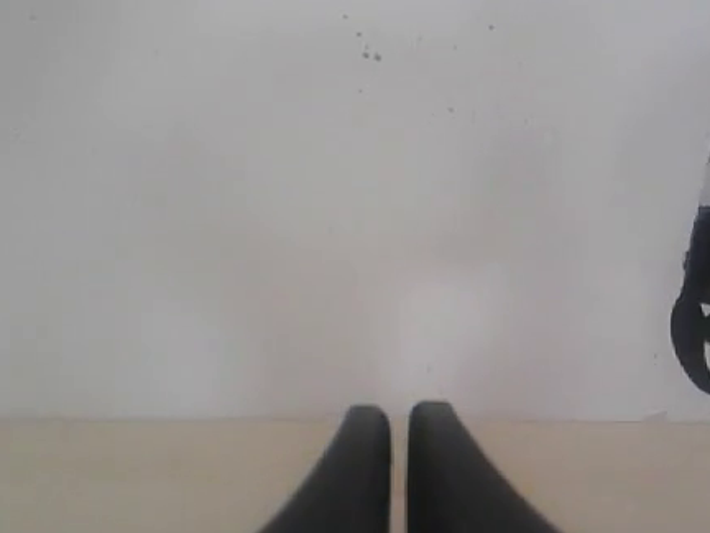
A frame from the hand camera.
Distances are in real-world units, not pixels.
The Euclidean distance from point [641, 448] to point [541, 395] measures 9.3 cm.
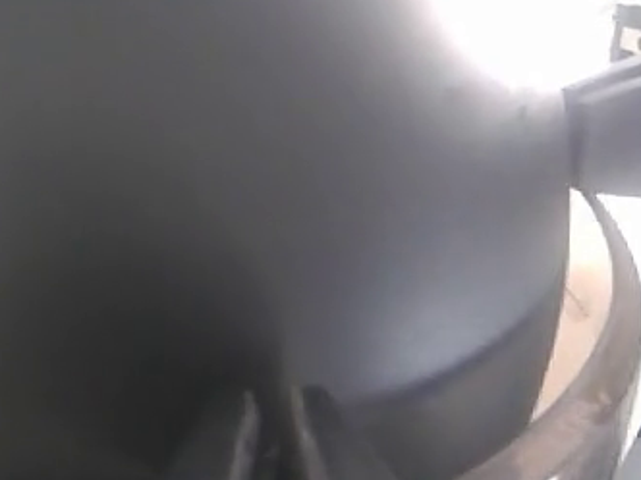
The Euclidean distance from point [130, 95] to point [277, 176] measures 2.1 cm.
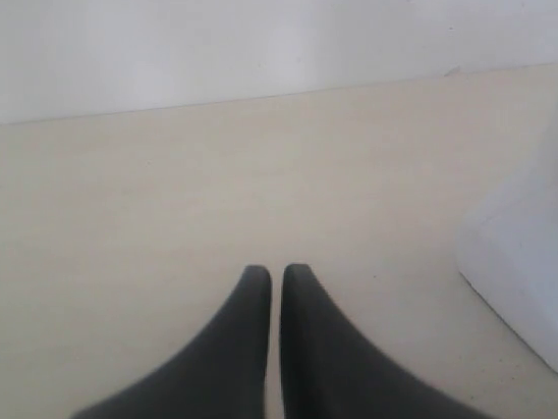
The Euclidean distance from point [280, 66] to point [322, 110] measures 9.7 cm.
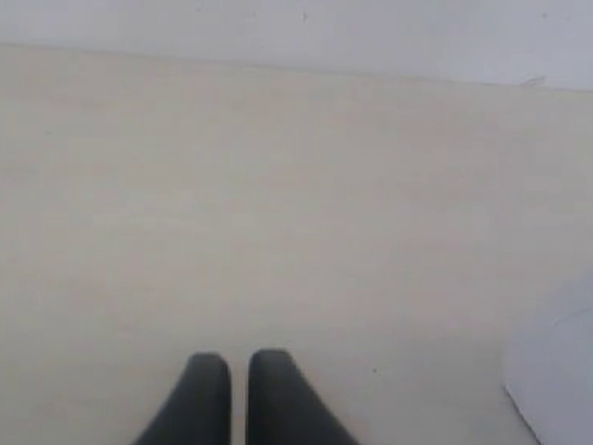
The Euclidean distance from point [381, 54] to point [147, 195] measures 31.0 cm.
